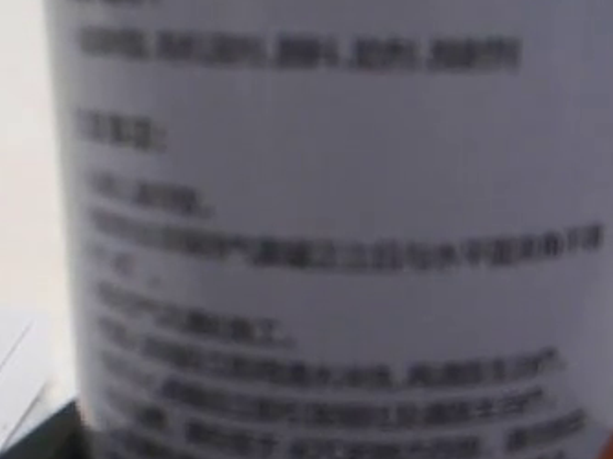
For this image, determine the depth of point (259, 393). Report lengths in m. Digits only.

0.073

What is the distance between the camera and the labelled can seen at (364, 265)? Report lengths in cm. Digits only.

6.9

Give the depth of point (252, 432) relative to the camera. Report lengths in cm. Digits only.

7.4

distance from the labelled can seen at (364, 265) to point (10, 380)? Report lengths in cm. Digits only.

16.4

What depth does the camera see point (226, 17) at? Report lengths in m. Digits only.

0.066

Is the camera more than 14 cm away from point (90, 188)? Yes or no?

No

